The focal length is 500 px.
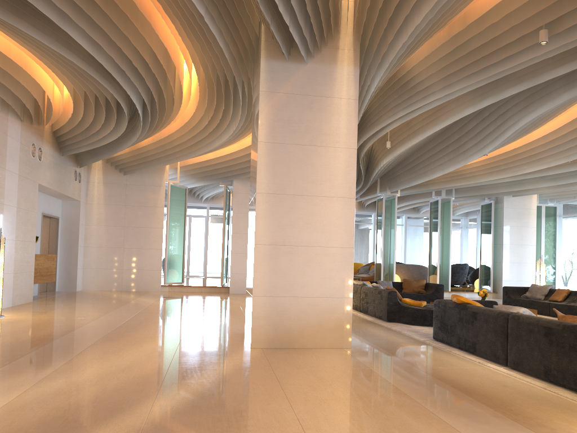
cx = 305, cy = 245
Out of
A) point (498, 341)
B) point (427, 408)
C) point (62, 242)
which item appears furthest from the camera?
point (62, 242)

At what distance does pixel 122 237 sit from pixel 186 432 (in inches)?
518

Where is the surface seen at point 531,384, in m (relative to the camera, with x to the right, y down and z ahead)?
(2.06, 1.28, 4.58)

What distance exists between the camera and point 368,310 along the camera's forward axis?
10017 millimetres

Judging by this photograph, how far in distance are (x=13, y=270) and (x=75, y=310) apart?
5.27 feet

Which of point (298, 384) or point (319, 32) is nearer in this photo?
point (298, 384)

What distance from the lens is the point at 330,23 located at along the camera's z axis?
6281mm

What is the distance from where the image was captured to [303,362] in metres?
5.25

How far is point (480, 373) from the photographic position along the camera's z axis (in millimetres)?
4993

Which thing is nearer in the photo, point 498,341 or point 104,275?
point 498,341

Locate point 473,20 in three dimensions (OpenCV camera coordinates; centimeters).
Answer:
(195, -261, 580)

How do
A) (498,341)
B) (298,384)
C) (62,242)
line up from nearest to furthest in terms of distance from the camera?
(298,384) → (498,341) → (62,242)

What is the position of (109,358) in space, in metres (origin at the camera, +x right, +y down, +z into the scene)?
(-2.02, 1.17, 5.13)

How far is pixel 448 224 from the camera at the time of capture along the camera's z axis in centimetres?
1728

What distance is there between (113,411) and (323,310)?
10.4 ft

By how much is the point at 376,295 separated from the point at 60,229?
9.75 meters

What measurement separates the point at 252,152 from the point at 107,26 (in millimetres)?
2344

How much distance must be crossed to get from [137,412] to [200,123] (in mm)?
8129

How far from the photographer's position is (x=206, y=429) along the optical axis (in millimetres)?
3106

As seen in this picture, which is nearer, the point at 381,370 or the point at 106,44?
the point at 381,370

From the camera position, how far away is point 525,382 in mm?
4661

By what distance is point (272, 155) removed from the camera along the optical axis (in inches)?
240

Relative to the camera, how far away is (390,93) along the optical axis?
27.1 feet
